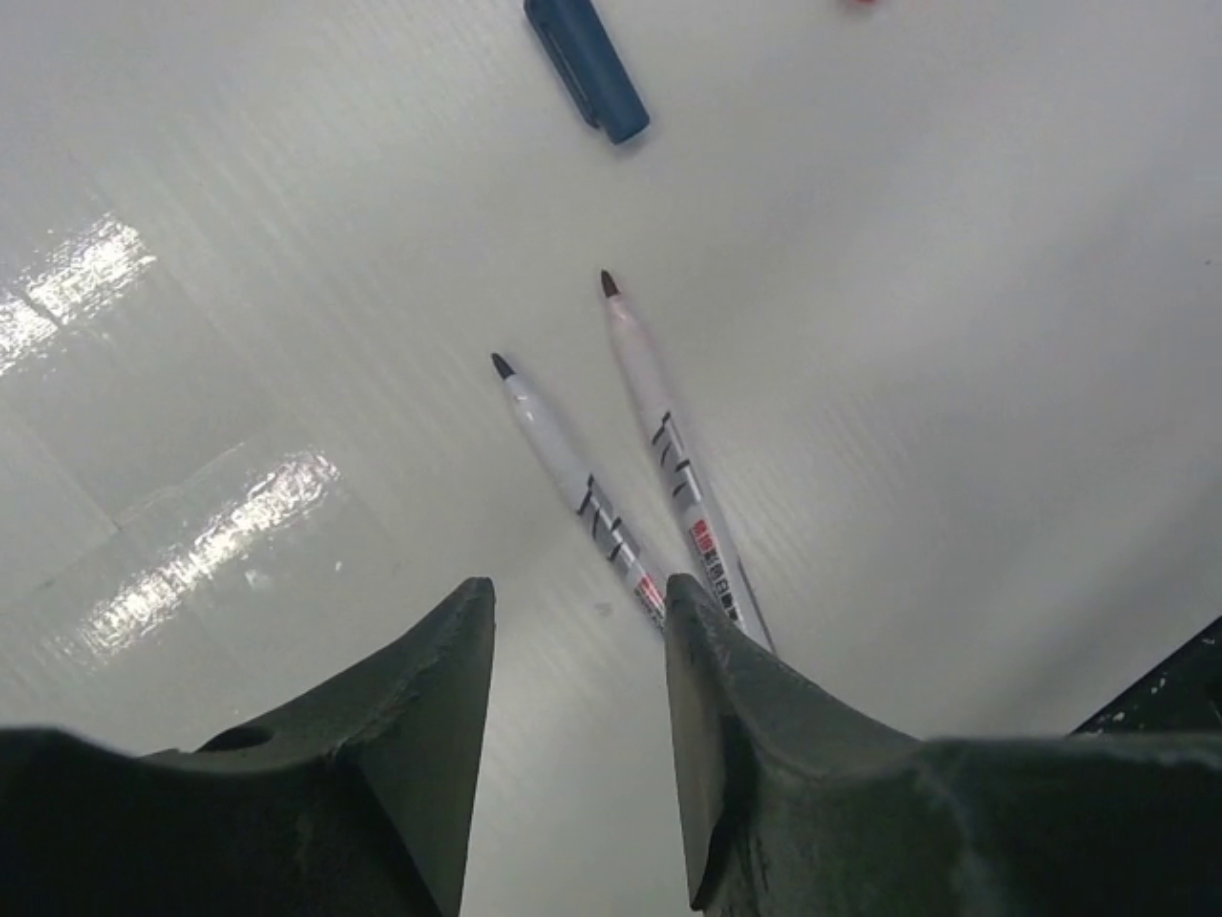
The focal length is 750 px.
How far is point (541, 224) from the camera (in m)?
0.184
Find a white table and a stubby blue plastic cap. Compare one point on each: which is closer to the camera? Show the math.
White table: at (957, 287), depth ≈ 20.4 cm
Stubby blue plastic cap: at (587, 67), depth ≈ 17.3 cm
Comparison: 17.3 < 20.4
Closer: stubby blue plastic cap
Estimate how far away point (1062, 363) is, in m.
0.213
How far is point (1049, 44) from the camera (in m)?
0.199
